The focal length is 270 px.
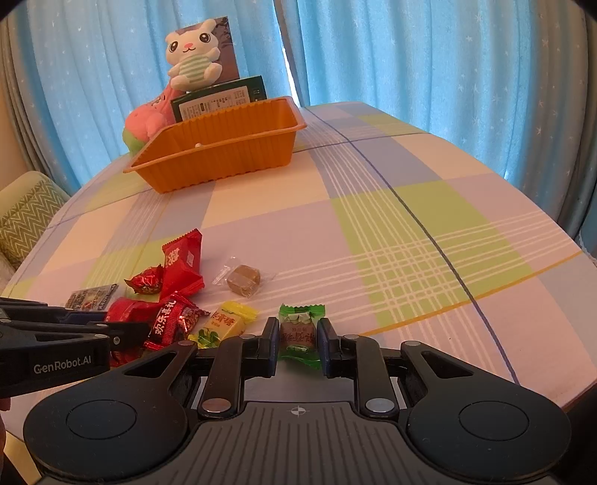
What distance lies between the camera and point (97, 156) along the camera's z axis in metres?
1.036

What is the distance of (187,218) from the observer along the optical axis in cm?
32.4

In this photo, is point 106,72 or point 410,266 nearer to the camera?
point 410,266

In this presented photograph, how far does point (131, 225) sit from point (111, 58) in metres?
0.923

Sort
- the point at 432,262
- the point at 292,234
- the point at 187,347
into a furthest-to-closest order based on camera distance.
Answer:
the point at 292,234, the point at 432,262, the point at 187,347

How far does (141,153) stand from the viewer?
1.272 ft

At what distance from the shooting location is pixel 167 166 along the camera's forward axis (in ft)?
1.174

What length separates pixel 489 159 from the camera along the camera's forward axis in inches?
30.15

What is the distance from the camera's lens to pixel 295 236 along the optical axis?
0.261 metres

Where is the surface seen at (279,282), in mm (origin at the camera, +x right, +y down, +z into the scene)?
(-14, 19, 218)

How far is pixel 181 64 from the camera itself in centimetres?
47.1

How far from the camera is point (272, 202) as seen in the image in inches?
12.49

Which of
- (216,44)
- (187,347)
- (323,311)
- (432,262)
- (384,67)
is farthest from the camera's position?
(384,67)

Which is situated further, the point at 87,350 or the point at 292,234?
the point at 292,234

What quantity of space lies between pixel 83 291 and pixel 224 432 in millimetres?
256

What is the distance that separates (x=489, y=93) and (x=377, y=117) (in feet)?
1.645

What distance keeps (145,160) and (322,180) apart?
29.4 cm

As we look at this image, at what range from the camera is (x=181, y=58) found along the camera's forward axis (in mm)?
464

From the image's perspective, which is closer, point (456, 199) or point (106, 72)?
point (456, 199)

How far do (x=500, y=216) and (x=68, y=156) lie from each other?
5.539 ft

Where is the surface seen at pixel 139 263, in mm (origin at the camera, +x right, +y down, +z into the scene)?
(-170, 6, 269)

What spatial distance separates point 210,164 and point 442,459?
40.5cm

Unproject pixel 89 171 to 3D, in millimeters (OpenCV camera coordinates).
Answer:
(-1065, -445, 1088)
